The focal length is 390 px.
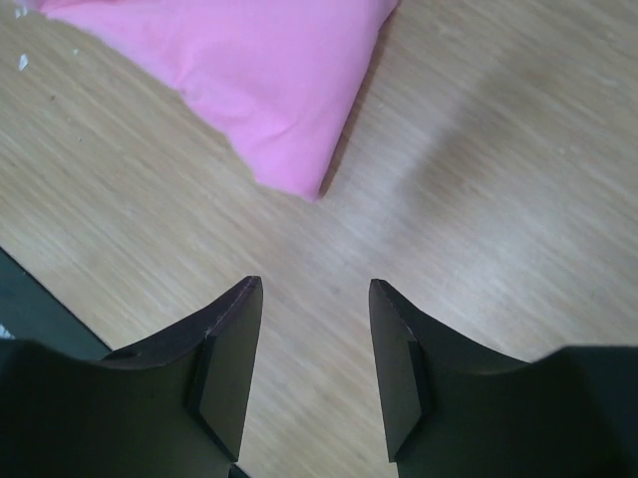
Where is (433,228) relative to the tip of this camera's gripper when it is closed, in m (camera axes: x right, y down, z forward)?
(0.082, -0.025, 0.125)

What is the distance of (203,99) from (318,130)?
0.09 meters

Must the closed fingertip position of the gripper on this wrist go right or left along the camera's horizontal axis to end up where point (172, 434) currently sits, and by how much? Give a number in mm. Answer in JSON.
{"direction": "left", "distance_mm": 22}

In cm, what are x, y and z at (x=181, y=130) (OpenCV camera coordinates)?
(-11.6, -9.1, 32.7)

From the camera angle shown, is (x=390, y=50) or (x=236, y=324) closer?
(x=236, y=324)

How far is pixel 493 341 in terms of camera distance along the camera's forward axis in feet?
0.92

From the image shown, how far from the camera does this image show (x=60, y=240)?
420mm

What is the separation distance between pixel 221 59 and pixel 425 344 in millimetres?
249

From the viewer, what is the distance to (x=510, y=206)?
25.2cm

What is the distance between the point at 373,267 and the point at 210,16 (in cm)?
21.1

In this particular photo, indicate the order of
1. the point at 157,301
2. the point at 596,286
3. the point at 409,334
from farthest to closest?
the point at 157,301
the point at 596,286
the point at 409,334

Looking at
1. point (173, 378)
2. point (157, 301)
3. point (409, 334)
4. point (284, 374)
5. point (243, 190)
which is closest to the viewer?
point (173, 378)

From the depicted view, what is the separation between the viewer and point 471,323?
0.28 m

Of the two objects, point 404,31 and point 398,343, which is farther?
point 404,31

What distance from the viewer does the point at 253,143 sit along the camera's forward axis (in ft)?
0.88

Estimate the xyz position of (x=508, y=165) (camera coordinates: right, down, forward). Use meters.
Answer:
(0.119, -0.046, 0.246)

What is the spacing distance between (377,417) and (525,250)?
0.613ft

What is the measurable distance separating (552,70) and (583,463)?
250 millimetres

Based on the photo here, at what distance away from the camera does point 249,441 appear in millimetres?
398

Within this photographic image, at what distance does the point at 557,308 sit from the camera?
0.847 feet

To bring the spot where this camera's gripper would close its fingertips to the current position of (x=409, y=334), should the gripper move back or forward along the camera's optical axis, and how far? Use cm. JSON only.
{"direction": "back", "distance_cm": 5.9}

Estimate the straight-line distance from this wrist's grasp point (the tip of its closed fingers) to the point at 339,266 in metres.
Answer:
0.16

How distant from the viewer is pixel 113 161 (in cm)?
36.3

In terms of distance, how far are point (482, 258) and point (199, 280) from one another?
0.24m

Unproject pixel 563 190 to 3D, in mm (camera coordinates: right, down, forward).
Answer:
(150, -30, 239)

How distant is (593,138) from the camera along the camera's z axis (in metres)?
0.23

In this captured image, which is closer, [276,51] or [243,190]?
[276,51]
